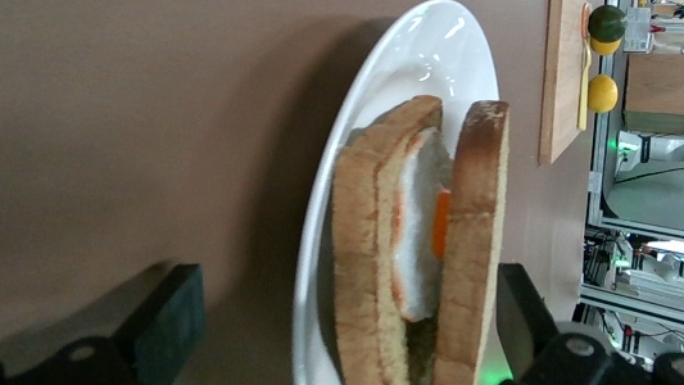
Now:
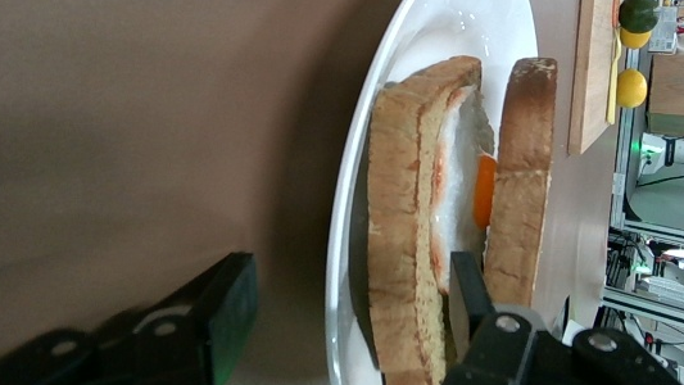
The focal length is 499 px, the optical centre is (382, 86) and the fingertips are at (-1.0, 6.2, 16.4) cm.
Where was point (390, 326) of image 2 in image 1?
[356, 355]
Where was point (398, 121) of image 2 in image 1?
[357, 178]
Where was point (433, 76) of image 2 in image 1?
[393, 123]
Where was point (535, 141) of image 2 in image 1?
[482, 188]
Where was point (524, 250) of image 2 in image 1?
[474, 284]
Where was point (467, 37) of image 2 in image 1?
[430, 78]
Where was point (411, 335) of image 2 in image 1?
[374, 363]
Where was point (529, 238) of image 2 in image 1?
[478, 273]
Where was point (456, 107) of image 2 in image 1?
[414, 153]
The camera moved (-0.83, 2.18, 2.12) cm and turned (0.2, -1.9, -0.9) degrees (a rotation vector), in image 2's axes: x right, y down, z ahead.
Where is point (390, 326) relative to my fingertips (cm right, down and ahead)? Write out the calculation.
In image 1: (356, 355)
Lens distortion: small
Corrected for the turn = (356, 355) rotated by (-0.2, 1.9, 0.9) degrees = (368, 357)
Shift in y = 357 − 326 = 31 px
Pixels from centre = 357 − 86 = 271 px
Depth = (focal length × move down − pixels from centre × move ahead) ÷ shift = (499 × 2.18 − 271 × 2.12) ÷ 31 = (1087.82 − 574.52) ÷ 31 = 513.3 ÷ 31 = 16.6 cm
Right of the camera = (x − centre x) × depth ÷ focal length = (390 − 382) × 16.6 ÷ 499 = 0.3 cm
Down from the camera = (y − centre y) × depth ÷ focal length = (326 − 86) × 16.6 ÷ 499 = 8.0 cm
From the fingertips = (right, down, depth) − fingertips = (0.3, 8.0, 16.6) − (-1.0, 6.2, 16.4) = (1.3, 1.8, 0.2) cm
If I closed now, would that point be between the fingertips? no
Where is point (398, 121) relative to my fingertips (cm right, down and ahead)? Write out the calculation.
In image 1: (357, 178)
Lens distortion: small
Corrected for the turn = (357, 178) rotated by (-0.2, 1.9, 0.9) degrees = (372, 179)
Shift in y = 179 − 121 = 58 px
Pixels from centre = 179 − 86 = 93 px
Depth = (focal length × move down − pixels from centre × move ahead) ÷ shift = (499 × 2.18 − 93 × 2.12) ÷ 58 = (1087.82 − 197.16) ÷ 58 = 890.66 ÷ 58 = 15.4 cm
Right of the camera = (x − centre x) × depth ÷ focal length = (398 − 382) × 15.4 ÷ 499 = 0.5 cm
Down from the camera = (y − centre y) × depth ÷ focal length = (121 − 86) × 15.4 ÷ 499 = 1.1 cm
From the fingertips = (right, down, depth) − fingertips = (0.5, 1.1, 15.4) − (-1.0, 6.2, 16.4) = (1.5, -5.1, -1.0) cm
If I closed now, would that point be between the fingertips? no
